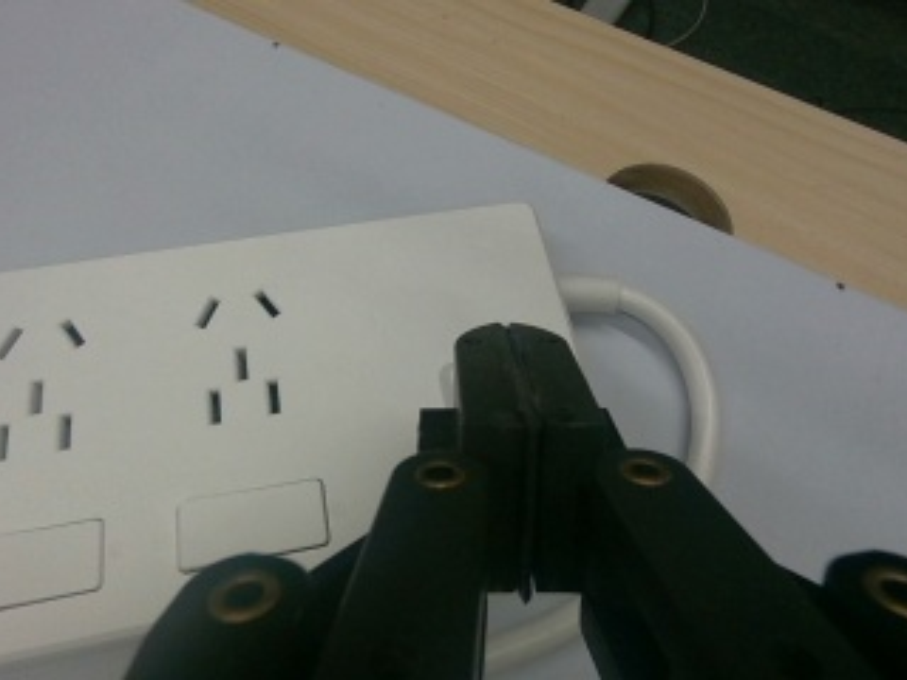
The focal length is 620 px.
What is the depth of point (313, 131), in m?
0.202
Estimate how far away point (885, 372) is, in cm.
17.4
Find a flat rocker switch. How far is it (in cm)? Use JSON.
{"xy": [250, 522], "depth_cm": 12.5}
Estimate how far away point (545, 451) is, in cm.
7.7
